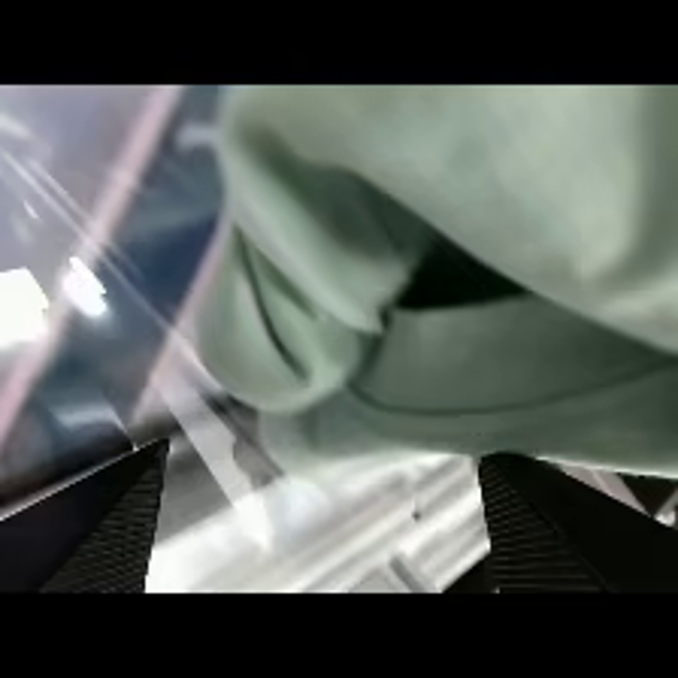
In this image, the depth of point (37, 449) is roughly 0.172 m.
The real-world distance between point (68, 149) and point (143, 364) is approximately 0.064 m.
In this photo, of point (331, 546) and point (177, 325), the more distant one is point (331, 546).
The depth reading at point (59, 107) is 0.121 m.
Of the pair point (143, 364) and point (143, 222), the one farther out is point (143, 364).
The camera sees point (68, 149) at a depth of 0.126 m.
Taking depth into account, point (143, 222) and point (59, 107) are 0.033 m apart.
